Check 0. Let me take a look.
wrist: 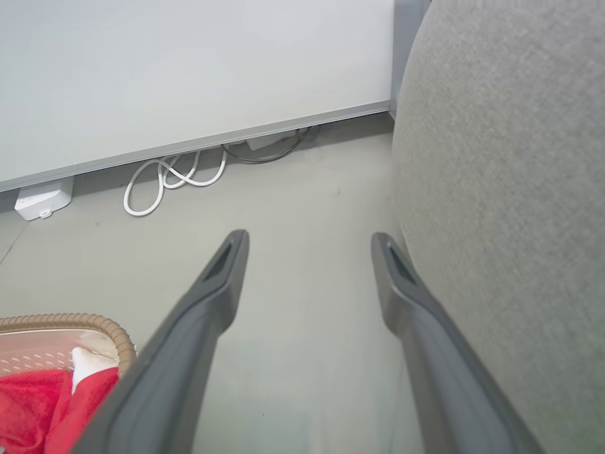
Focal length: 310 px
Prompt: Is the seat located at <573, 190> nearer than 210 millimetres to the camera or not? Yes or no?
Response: yes

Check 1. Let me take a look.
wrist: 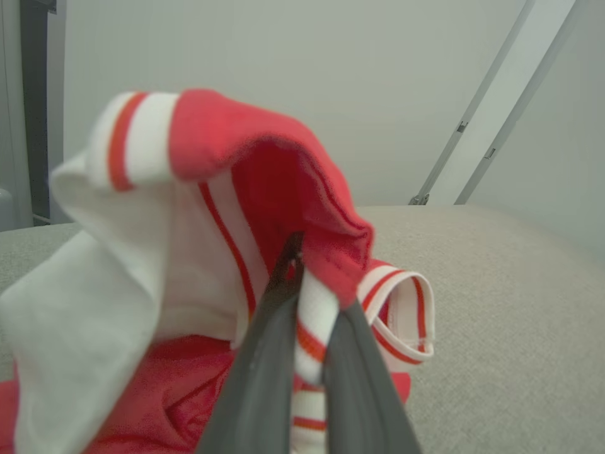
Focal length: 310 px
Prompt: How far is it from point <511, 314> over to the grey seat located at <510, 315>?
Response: around 4 millimetres

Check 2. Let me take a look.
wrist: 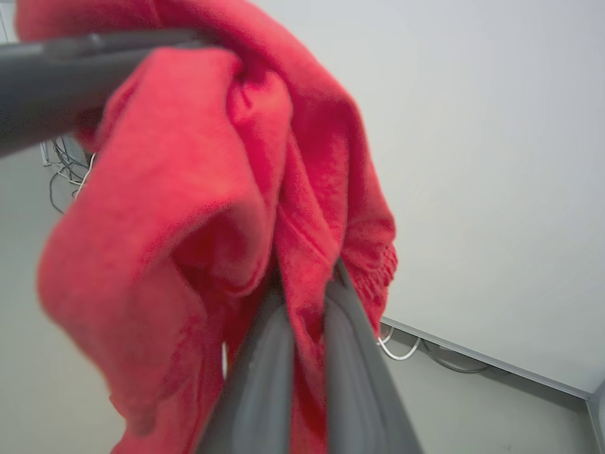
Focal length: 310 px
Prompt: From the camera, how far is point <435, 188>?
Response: around 521 millimetres

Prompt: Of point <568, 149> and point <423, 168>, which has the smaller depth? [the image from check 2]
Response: point <568, 149>

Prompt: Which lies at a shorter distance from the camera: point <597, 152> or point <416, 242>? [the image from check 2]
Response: point <597, 152>

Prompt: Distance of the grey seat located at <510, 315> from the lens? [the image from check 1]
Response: around 293 millimetres

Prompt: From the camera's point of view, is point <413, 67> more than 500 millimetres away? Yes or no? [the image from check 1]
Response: yes

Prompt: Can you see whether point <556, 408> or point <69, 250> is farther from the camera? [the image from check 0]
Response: point <69, 250>

